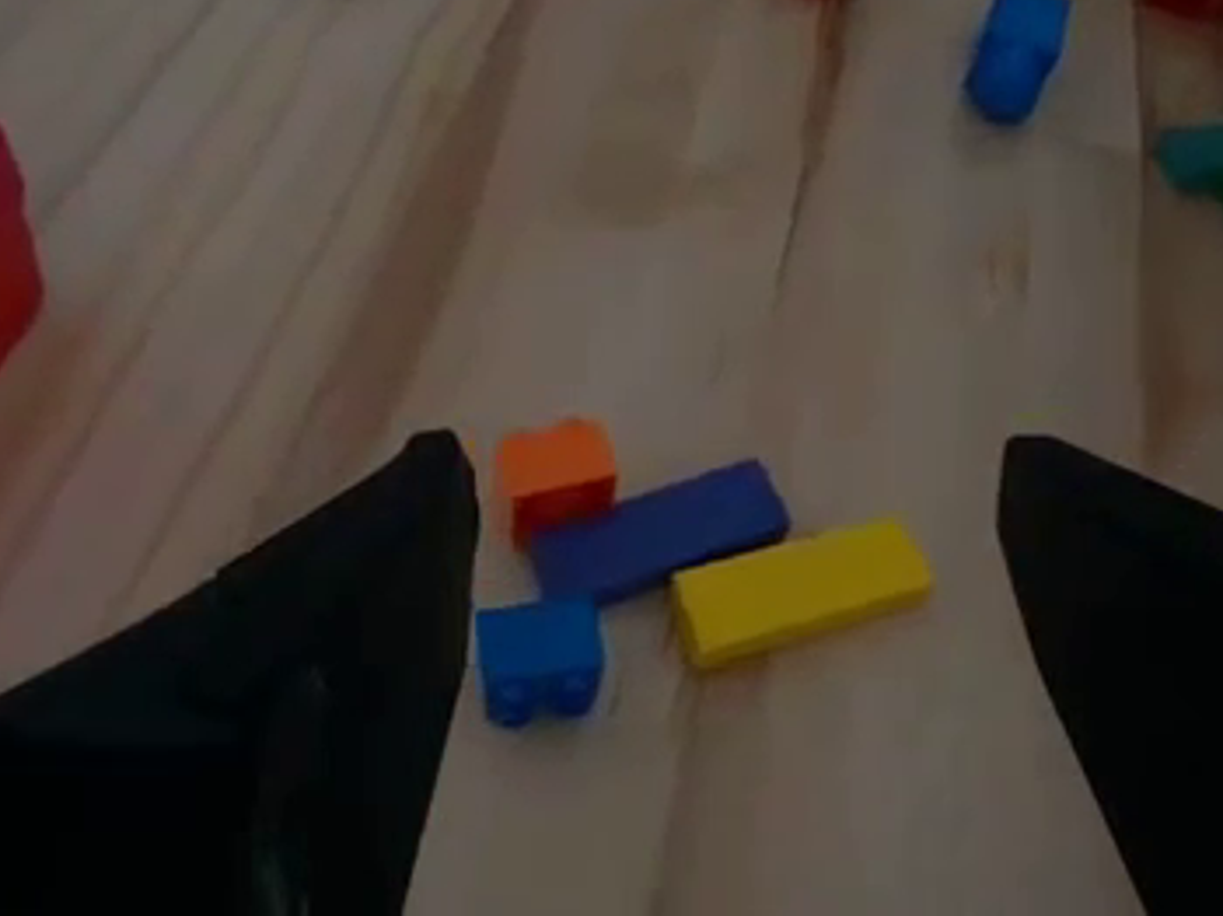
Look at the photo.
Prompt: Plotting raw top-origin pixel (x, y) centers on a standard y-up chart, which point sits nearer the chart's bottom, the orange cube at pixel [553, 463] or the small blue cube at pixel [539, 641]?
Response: the orange cube

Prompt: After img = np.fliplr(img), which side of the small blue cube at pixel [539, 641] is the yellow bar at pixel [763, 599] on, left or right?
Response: left

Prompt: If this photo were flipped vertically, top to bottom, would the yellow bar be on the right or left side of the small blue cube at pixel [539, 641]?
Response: right

